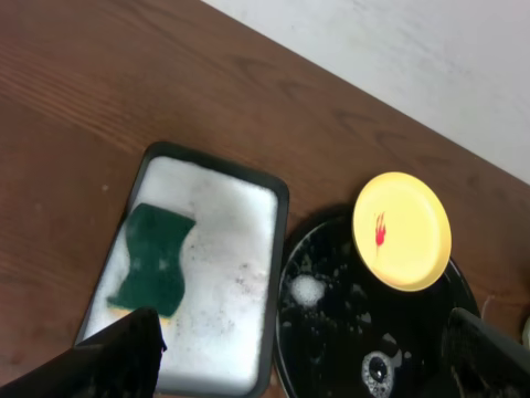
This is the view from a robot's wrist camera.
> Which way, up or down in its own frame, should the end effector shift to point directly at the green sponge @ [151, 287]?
down
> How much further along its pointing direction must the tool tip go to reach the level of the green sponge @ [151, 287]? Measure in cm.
21.8
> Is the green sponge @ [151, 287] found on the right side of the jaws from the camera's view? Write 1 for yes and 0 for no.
0
